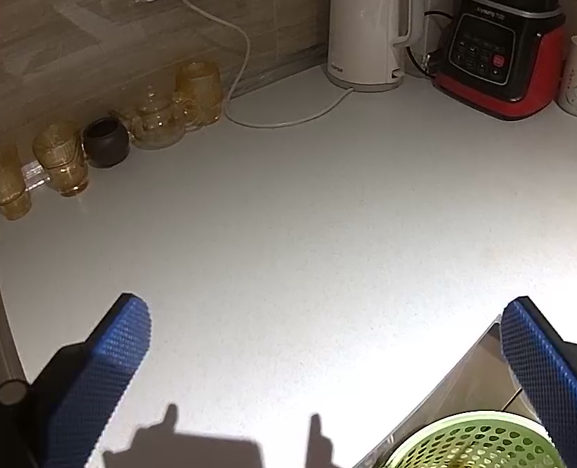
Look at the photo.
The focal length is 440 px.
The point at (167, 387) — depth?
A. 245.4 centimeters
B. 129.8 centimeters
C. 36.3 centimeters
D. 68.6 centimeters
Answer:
C. 36.3 centimeters
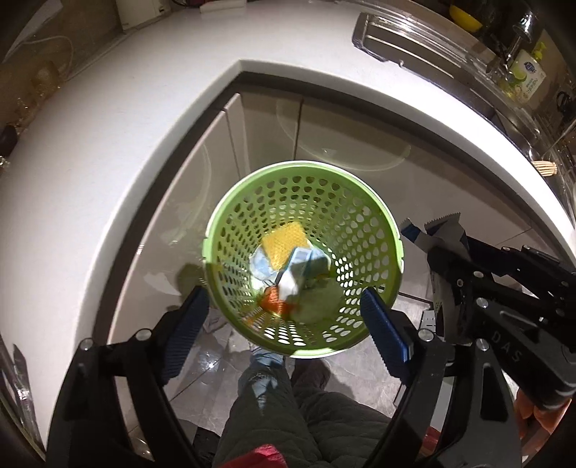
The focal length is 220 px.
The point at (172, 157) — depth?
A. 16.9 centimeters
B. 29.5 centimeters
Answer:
A. 16.9 centimeters
